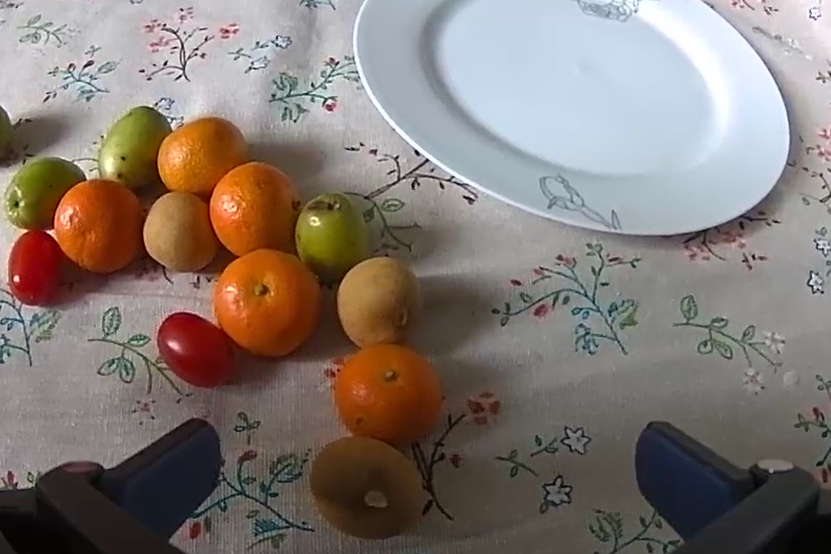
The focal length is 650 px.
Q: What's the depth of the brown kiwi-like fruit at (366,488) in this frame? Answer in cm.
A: Around 15.6 cm.
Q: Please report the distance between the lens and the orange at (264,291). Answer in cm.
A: Around 18.5 cm.
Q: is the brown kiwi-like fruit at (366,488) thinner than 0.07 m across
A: Yes.
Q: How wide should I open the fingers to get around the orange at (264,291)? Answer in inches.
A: Around 1.3 in.
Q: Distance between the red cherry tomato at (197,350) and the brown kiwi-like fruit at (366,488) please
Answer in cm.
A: Around 6.7 cm.
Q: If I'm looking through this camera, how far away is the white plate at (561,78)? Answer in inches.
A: Around 11.0 in.
